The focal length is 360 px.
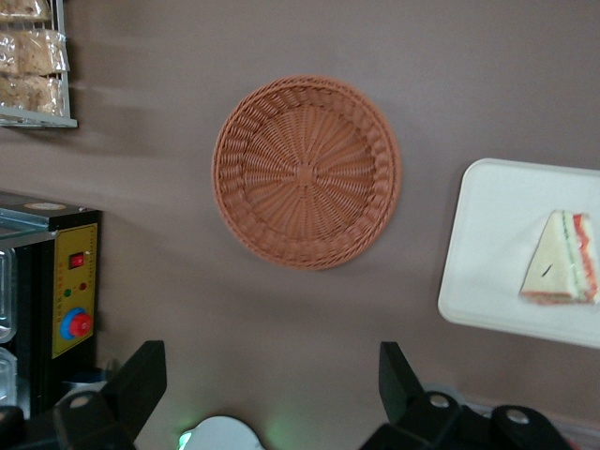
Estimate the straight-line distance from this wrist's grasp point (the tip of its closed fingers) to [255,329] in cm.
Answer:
52.9

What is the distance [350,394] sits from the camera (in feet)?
2.162

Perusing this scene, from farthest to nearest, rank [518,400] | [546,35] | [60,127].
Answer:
[60,127]
[518,400]
[546,35]

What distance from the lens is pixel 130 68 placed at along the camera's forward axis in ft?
2.066

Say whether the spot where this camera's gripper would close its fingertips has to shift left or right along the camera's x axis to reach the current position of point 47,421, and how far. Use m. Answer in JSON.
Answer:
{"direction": "left", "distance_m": 0.060}

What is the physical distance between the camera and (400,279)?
0.608m

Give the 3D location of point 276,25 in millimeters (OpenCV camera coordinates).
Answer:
(-42, -325, 576)

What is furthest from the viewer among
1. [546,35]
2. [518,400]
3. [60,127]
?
[60,127]

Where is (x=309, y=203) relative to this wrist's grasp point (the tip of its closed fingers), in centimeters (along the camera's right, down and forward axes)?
(2.4, -9.5, 43.8)

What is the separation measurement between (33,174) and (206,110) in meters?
0.378

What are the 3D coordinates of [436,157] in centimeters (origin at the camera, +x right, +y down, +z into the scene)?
(20.9, -11.2, 56.7)

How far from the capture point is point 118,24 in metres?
0.620

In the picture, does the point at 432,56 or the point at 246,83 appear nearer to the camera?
the point at 432,56

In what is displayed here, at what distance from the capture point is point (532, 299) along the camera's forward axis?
1.883ft

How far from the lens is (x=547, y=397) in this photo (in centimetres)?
59.8

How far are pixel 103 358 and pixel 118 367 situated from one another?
0.119 feet

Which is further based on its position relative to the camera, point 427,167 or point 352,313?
point 352,313

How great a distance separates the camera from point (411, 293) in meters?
0.609

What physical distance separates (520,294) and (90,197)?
77.5cm

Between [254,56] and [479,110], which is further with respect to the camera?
[254,56]

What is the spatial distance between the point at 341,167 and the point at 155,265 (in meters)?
0.394

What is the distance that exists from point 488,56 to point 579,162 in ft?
0.676

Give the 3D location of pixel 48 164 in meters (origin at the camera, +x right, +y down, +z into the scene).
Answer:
(-0.485, -0.125, 0.689)

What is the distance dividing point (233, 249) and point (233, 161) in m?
0.158

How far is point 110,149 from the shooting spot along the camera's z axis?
66.2cm

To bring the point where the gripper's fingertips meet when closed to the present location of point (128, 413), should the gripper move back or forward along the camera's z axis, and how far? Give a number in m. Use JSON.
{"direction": "back", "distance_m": 0.047}

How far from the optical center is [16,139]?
69.2 centimetres
